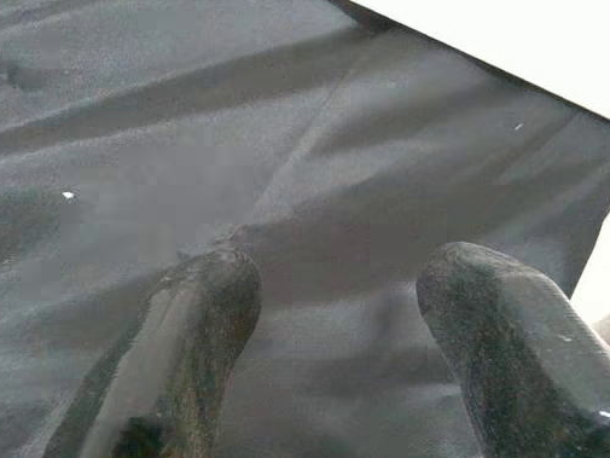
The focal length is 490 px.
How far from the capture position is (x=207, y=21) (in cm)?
19.0

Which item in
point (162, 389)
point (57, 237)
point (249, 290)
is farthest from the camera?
point (57, 237)

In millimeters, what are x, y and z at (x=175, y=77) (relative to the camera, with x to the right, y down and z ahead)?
(-48, -56, 182)

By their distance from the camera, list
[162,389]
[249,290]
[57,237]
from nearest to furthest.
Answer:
[162,389] → [249,290] → [57,237]

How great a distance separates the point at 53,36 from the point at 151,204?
0.079m

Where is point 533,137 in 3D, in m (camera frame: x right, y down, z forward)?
(0.086, -0.035, 0.188)

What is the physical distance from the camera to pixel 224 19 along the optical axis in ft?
0.625

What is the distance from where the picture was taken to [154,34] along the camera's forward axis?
0.614ft

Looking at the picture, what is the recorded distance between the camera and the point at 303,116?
0.610 ft

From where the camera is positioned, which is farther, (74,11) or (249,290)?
(74,11)

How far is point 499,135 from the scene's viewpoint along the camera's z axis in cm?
18.7

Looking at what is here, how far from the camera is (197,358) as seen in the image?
0.225ft

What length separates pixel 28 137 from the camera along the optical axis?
16.6 cm

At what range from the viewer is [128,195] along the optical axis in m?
0.166

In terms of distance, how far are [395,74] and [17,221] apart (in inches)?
5.55

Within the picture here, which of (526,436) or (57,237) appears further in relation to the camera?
(57,237)

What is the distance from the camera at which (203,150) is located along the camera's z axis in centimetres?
17.8

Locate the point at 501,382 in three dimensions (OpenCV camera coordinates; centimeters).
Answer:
(2.8, 2.2, 6.9)

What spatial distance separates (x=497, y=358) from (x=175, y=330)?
46 millimetres

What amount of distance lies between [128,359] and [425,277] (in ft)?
0.198

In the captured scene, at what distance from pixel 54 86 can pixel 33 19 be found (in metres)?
0.032

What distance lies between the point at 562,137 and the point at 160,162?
150mm
